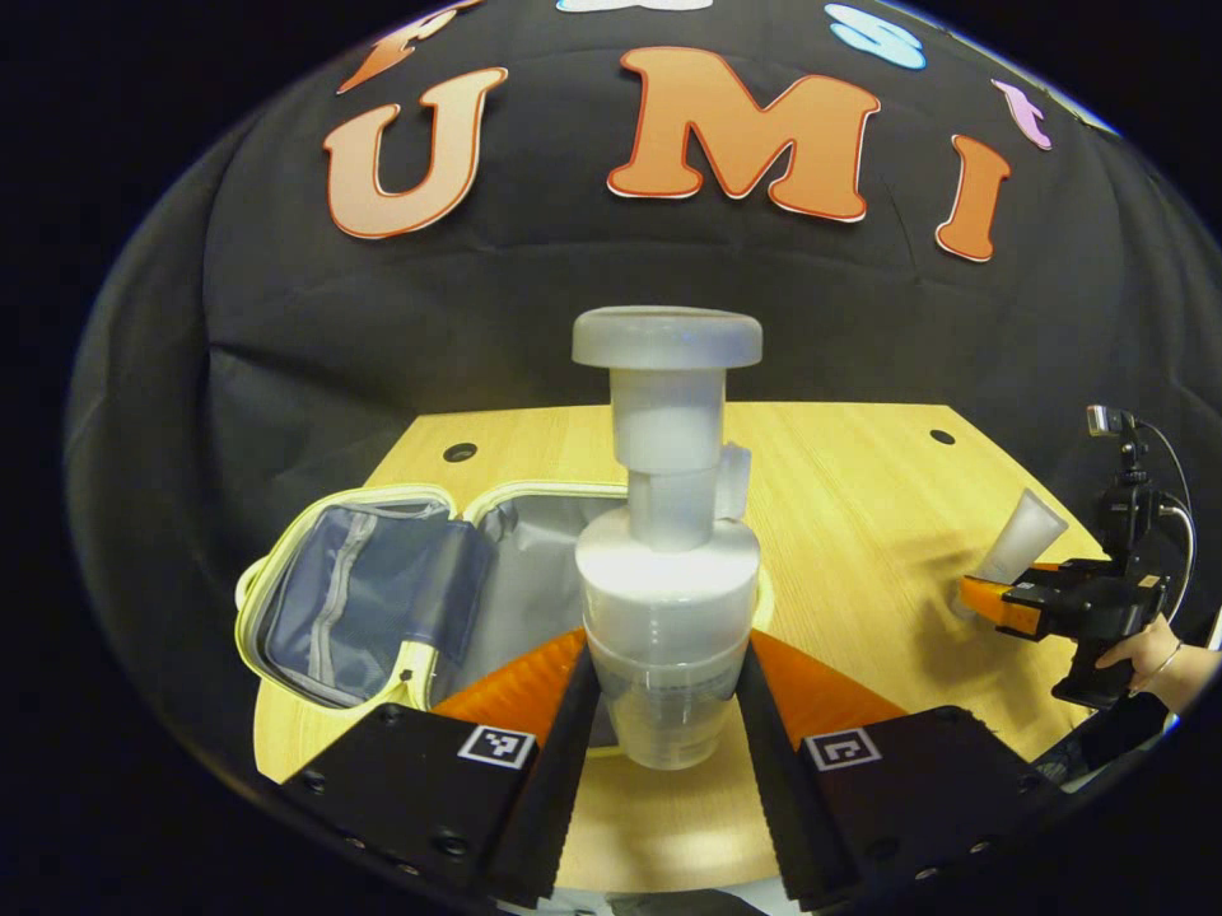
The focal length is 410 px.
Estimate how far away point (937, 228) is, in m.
0.470
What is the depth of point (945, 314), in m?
0.610
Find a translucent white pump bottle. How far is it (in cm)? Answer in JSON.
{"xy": [667, 555], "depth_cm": 9.2}
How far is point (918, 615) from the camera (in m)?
0.362
